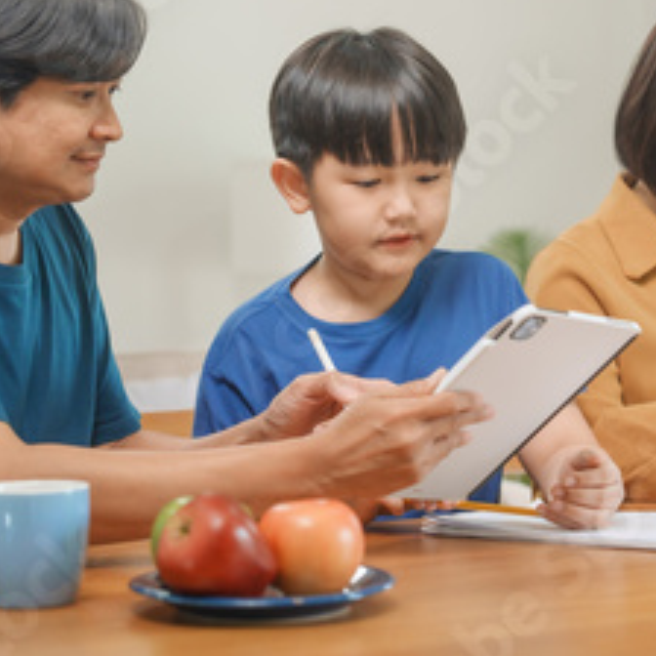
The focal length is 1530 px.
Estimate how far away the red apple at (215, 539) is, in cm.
112.2
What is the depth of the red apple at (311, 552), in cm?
114.6
